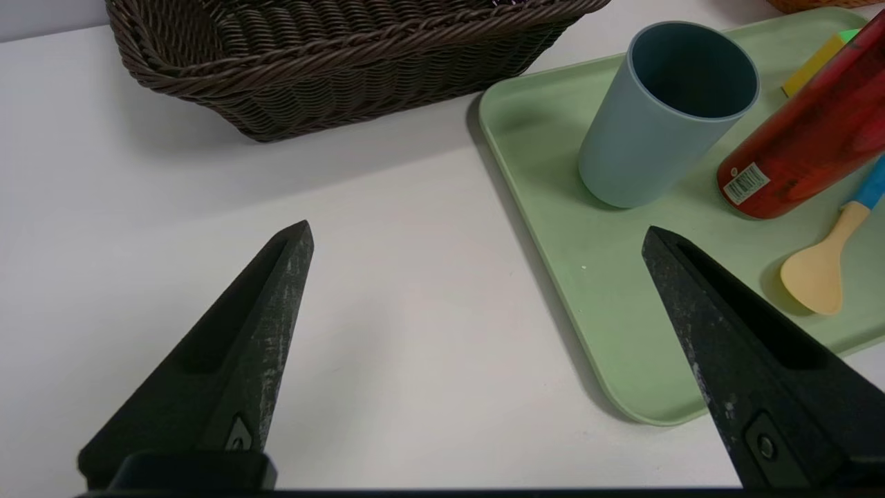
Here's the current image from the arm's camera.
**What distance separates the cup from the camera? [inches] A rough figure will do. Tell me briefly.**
9 inches or so.

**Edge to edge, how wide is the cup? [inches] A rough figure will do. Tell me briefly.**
It measures about 3 inches.

